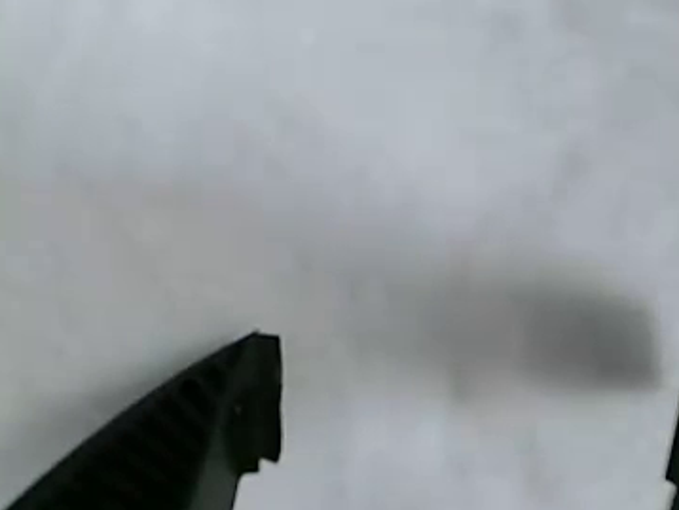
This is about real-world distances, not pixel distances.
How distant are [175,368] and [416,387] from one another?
0.036 meters

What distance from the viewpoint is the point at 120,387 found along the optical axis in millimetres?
129

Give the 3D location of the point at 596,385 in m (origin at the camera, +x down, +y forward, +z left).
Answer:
(0.020, 0.131, -0.039)

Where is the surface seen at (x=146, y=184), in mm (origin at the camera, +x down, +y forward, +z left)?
(-10, 126, 28)

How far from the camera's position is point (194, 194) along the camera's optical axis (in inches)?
4.97

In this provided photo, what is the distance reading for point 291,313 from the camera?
0.129 m

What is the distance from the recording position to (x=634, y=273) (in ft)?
0.426

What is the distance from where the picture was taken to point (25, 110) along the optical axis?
0.409ft

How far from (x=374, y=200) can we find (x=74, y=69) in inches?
1.89

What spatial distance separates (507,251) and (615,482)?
0.130ft

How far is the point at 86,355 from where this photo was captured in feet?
0.420

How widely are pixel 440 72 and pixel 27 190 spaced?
0.208ft

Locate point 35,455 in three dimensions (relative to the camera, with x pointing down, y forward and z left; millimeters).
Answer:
(30, 129, 46)

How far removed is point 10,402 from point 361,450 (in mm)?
53

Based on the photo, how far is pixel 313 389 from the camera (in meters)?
0.130

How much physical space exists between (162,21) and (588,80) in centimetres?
6.3

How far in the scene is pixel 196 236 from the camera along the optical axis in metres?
0.127

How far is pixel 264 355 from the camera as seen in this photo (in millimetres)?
125
